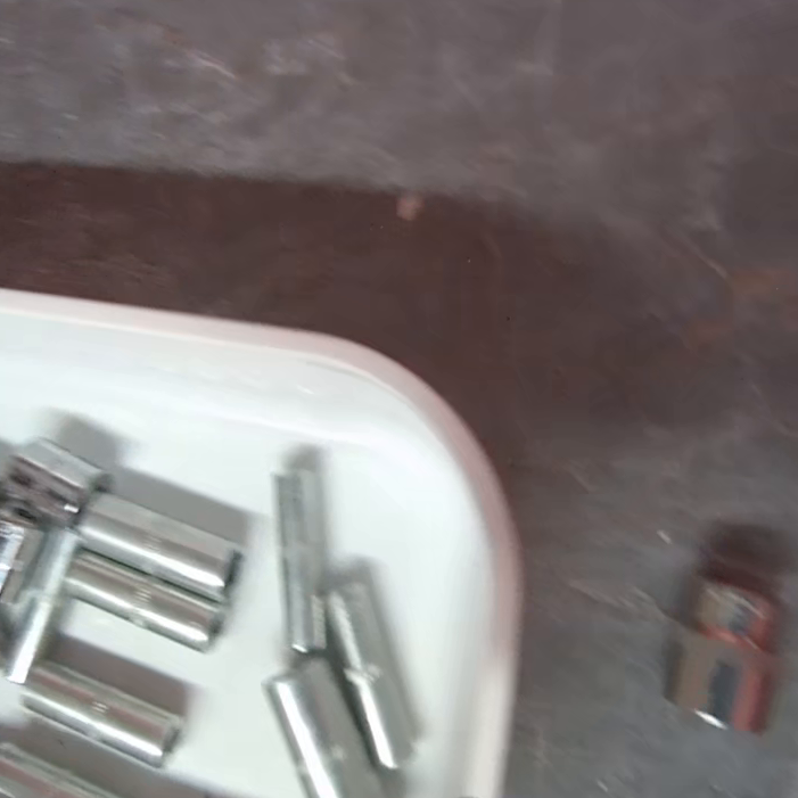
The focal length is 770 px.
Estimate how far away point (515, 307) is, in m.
0.22
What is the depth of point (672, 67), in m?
0.21
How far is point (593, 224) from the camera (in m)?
0.21
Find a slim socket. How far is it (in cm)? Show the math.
Location: (64, 698)
Endpoints: (28, 682), (173, 743)
Apparent span = sqrt((173 - 28)**2 + (743 - 682)**2) = 157 px
Actual span ~ 4.9 cm
Distance from the camera = focal length * actual span / apparent span = 770 * 4.9 / 157 = 24.0 cm
